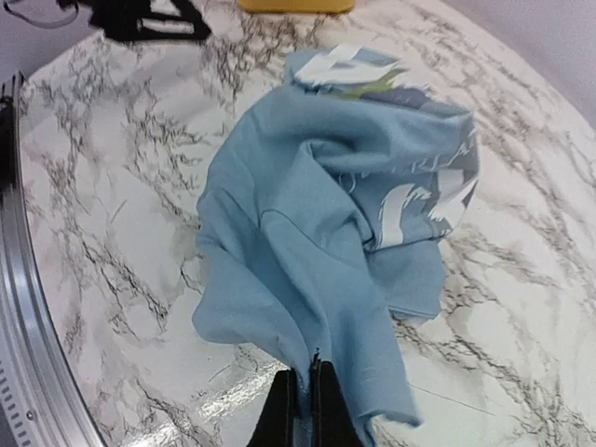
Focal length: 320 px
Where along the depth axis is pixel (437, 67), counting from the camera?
Roughly 349mm
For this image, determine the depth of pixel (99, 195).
Roughly 301mm
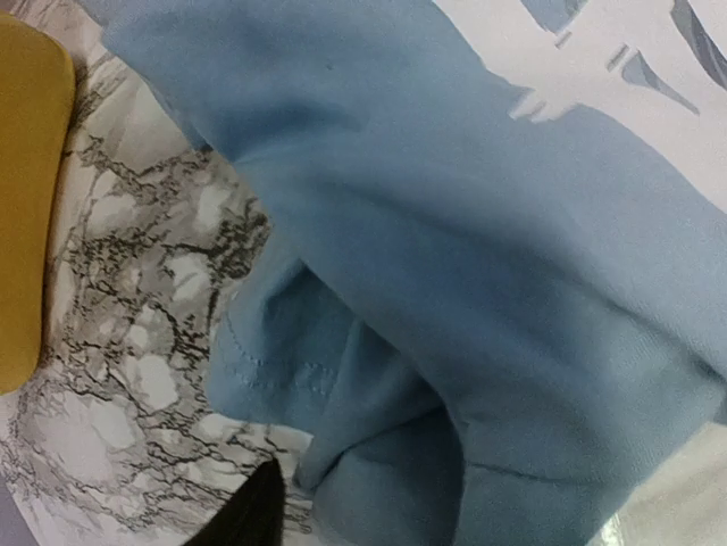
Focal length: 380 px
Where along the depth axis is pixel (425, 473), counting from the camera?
Roughly 86mm
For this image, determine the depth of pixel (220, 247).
Roughly 111mm
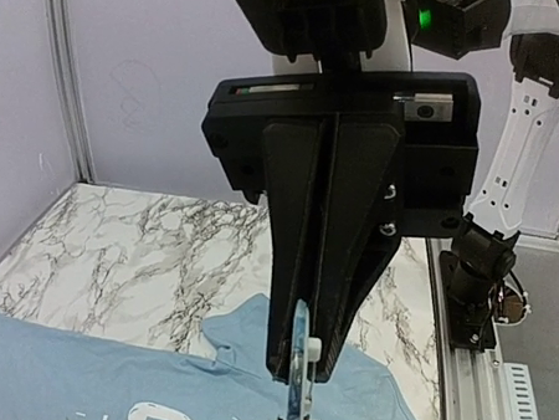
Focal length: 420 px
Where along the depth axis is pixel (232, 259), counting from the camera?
Roughly 643mm
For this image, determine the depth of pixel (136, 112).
Roughly 779mm
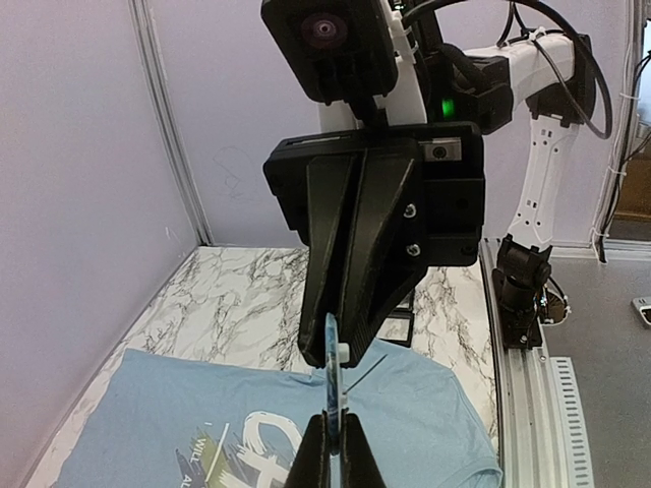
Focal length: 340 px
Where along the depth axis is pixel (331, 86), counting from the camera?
Roughly 115mm
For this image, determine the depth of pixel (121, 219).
Roughly 647mm
